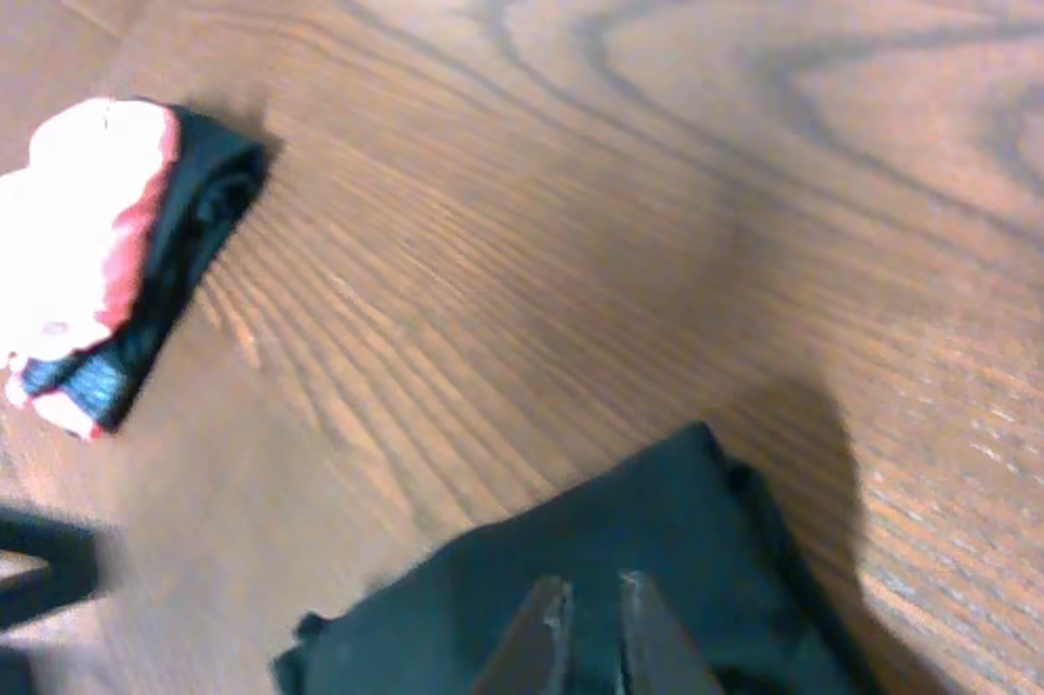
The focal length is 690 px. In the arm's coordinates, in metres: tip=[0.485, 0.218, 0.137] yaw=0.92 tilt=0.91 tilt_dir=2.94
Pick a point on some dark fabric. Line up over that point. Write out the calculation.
Dark fabric: pixel (676, 519)
Where the gripper would land: (802, 633)
Gap right in the image ≈ -0.031 m
Gap up in the image ≈ 0.032 m
Image right, in the arm's axes = (cos(yaw), sin(yaw)) = (cos(0.92), sin(0.92)) = (0.606, 0.796)
Image up, in the arm's axes = (-sin(yaw), cos(yaw)) = (-0.796, 0.606)
Move = gap right · image right + gap up · image up = -0.031 · (0.606, 0.796) + 0.032 · (-0.796, 0.606) = (-0.044, -0.005) m
Target = tip + move = (0.485, 0.218) + (-0.044, -0.005) = (0.441, 0.213) m
Distance to move = √((-0.044)² + (-0.005)²) = 0.044 m
Lined up before the move (within 0.02 m)? 0.044 ≥ 0.02, so no
